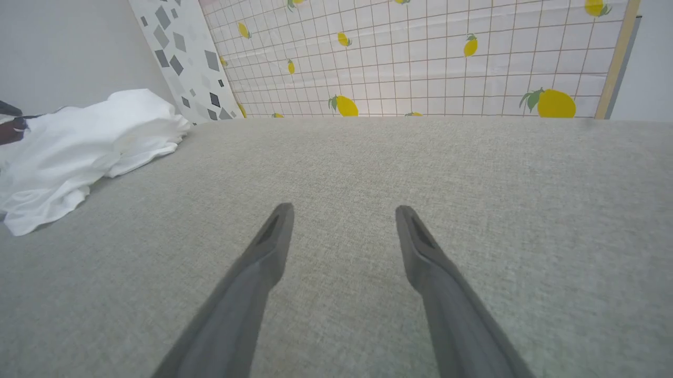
(1) Order the garment at 83,146 and the lemon-patterned tiled wall at 420,52 by distance to the camera: which is closest?
Options: the lemon-patterned tiled wall | the garment
Solution: the garment
(2) distance the garment at 83,146 and the surface at 597,292
Options: 126.9 cm | 41.9 cm | 220.8 cm | 72.9 cm
Solution: 41.9 cm
(3) For this image, is the camera closer to the surface at 620,275 or not, when compared with the surface at 366,213?
Options: Yes | No
Solution: Yes
(4) What distance separates the surface at 324,138 from the camera?
Options: 30.2 cm | 12.9 cm | 19.7 cm
Solution: 30.2 cm
(5) Guess how far the surface at 164,220 is from the lens.
Options: 12.4 cm | 22.2 cm | 39.8 cm
Solution: 22.2 cm
(6) Give the depth of the surface at 597,292 relative to the camera.
Options: 10.2 cm | 44.5 cm | 21.3 cm
Solution: 10.2 cm
